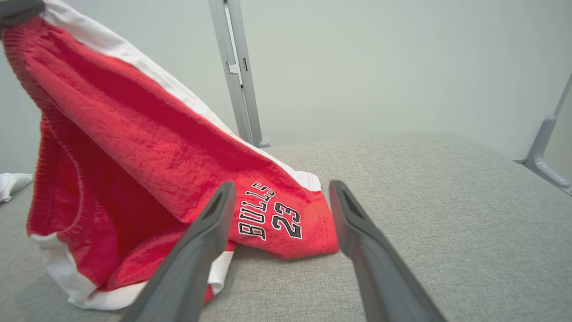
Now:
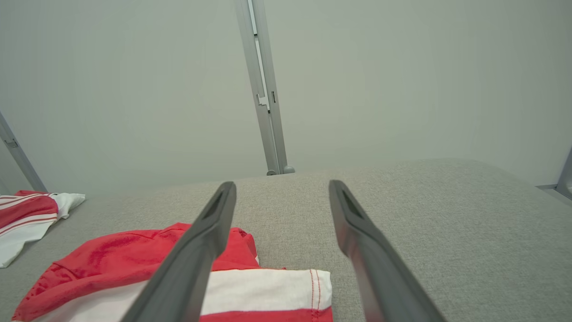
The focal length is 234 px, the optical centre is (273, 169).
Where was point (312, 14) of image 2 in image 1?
out of view
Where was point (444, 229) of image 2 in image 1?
[420, 204]
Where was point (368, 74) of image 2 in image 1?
[347, 41]
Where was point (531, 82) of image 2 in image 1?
[509, 55]
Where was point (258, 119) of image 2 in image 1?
[228, 86]
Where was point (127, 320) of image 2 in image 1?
on the gripper
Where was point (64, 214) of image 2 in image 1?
[5, 196]
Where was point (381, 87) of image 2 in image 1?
[360, 55]
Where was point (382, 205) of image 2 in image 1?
[356, 179]
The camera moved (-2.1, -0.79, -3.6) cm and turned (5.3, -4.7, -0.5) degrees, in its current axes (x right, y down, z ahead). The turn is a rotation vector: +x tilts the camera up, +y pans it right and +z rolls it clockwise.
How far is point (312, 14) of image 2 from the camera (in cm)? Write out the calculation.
Same point in image 1: out of view, so can't triangulate
Estimated depth ≈ 59.6 cm
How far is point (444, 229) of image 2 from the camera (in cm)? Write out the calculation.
Same point in image 1: (420, 204)
Lens distortion: small
With the camera's turn undone = (420, 204) rotated by (-5.3, 4.7, 0.5) degrees = (451, 231)
Parallax in x = 451 − 444 = 7 px, too small to triangulate
Estimated depth ≈ 28.0 cm
